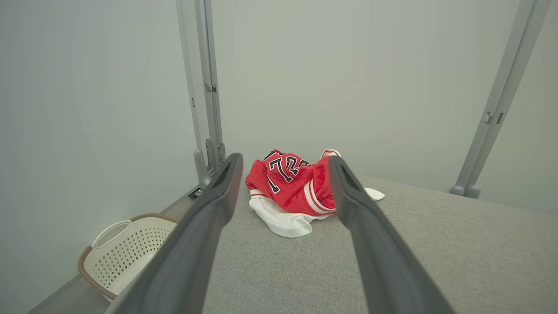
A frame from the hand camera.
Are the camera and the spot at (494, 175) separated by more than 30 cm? Yes
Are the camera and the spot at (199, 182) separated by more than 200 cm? No
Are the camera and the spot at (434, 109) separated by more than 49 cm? Yes
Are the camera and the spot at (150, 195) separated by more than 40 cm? Yes
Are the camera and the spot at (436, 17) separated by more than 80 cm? No
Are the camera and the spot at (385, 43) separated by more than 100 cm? No
